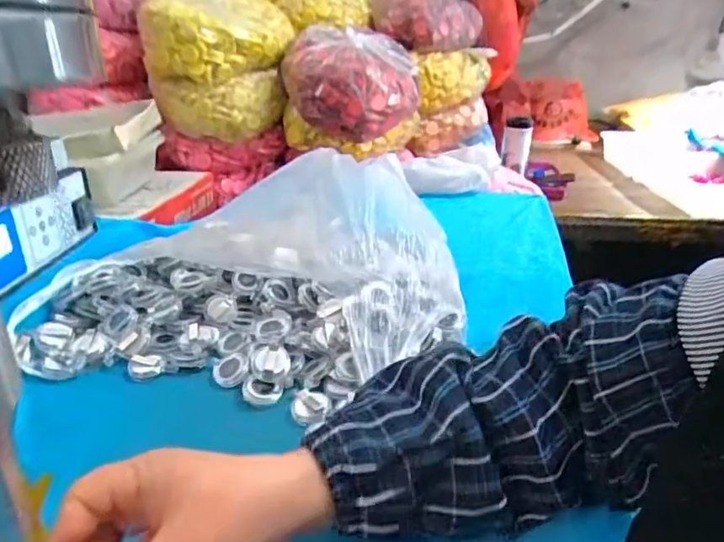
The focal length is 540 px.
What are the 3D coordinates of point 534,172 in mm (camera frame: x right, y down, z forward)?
(473, -272, 1474)

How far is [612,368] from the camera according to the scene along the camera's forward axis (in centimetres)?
28.1

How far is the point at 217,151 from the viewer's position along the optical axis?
3.455ft

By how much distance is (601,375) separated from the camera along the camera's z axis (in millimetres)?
284

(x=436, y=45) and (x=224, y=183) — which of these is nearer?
(x=224, y=183)

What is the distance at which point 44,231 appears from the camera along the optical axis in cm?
56.5

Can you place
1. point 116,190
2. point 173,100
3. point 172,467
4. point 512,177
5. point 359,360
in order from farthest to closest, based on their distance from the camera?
point 512,177 → point 173,100 → point 116,190 → point 359,360 → point 172,467

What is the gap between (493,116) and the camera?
1500 millimetres

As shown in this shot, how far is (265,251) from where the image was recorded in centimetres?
54.1

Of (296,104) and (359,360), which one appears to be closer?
(359,360)

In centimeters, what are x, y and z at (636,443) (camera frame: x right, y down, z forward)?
(14.4, 9.1, 28.2)

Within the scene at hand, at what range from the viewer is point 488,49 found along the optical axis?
1.276 meters

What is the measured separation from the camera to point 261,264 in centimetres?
50.6

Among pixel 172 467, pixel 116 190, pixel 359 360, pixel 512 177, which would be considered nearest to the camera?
pixel 172 467

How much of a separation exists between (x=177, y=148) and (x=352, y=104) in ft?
1.235

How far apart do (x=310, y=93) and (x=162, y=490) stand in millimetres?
836

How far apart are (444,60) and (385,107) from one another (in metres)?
0.353

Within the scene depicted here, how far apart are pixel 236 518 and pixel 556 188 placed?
121.0 centimetres

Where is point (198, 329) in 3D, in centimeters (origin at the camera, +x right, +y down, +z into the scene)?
(-15.1, 5.4, 49.3)

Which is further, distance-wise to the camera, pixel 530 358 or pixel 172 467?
pixel 530 358

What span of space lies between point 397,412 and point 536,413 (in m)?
0.080

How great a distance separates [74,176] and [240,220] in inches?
7.49

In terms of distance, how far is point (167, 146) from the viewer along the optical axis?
1.058 meters
